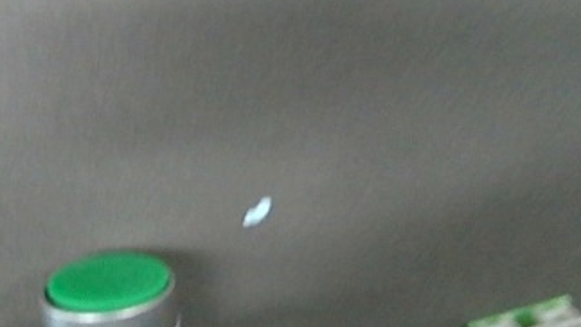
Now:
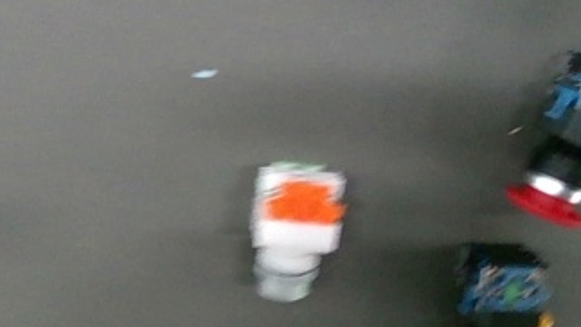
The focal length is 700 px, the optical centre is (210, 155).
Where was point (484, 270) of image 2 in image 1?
out of view
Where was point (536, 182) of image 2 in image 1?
out of view
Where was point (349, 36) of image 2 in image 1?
[534, 15]
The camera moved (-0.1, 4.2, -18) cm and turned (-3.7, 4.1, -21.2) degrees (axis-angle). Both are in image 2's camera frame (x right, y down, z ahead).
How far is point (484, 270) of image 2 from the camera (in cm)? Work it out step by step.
Match in image 1: out of view, so can't triangulate
Depth by eye ≈ 33.7 cm
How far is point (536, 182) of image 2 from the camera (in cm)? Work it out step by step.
Match in image 1: out of view, so can't triangulate
Depth by eye ≈ 32.6 cm
